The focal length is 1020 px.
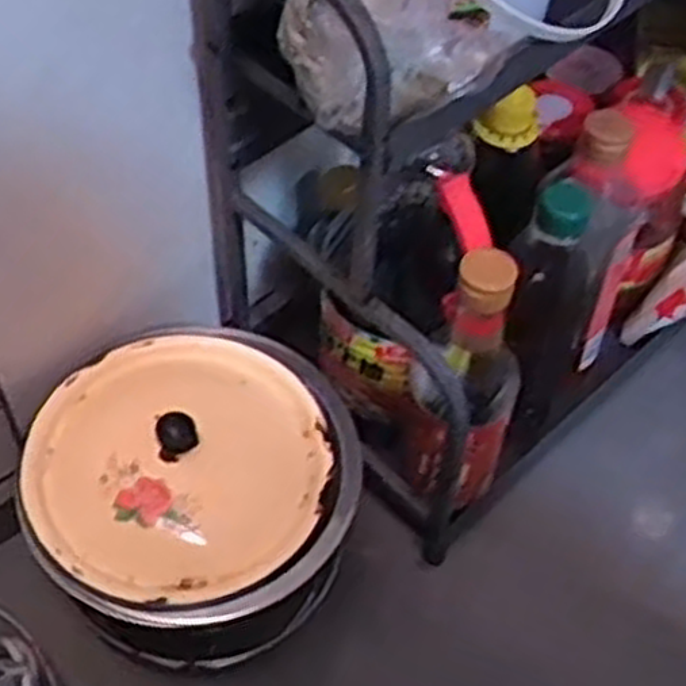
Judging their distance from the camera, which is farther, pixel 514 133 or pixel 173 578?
pixel 514 133

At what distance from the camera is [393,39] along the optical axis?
0.483 metres

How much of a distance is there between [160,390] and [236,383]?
5.0 centimetres

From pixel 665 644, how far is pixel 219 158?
450 mm

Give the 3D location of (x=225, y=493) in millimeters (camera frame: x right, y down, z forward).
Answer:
(-70, 89, 608)

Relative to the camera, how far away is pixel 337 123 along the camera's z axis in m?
0.517

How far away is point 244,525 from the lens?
1.976 ft

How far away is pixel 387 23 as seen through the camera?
475 mm

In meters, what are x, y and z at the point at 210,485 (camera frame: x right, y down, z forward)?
(-0.079, 0.084, 0.606)

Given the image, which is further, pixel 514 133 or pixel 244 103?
pixel 514 133

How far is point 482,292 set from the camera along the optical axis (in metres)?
0.561

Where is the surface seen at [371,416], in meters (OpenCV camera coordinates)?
(0.020, 0.052, 0.738)

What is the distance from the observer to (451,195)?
1.928ft

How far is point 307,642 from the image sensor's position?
715 mm

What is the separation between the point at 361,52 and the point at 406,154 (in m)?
0.068

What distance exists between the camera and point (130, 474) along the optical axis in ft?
1.991

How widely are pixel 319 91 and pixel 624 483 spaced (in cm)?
44.6

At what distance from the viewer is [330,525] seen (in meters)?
0.609

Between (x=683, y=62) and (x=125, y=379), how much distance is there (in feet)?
1.685

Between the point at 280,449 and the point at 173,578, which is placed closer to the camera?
the point at 173,578

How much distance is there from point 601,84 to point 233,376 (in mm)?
408
